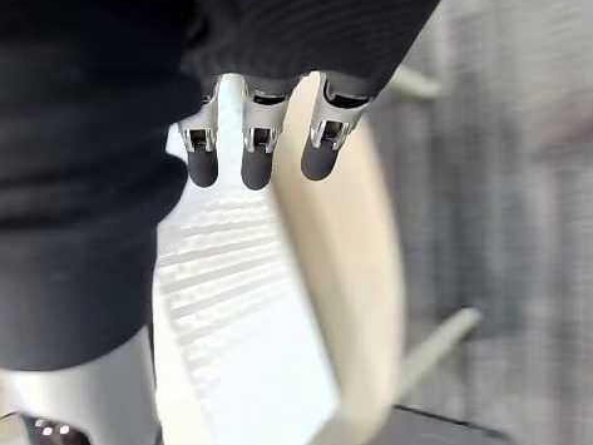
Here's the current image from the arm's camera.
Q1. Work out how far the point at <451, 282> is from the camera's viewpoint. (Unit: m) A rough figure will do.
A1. 0.65 m

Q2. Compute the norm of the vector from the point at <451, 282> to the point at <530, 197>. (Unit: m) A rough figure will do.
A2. 0.17 m

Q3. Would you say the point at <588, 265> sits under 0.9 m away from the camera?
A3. yes

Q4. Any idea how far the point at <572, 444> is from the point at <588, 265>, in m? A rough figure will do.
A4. 0.26 m

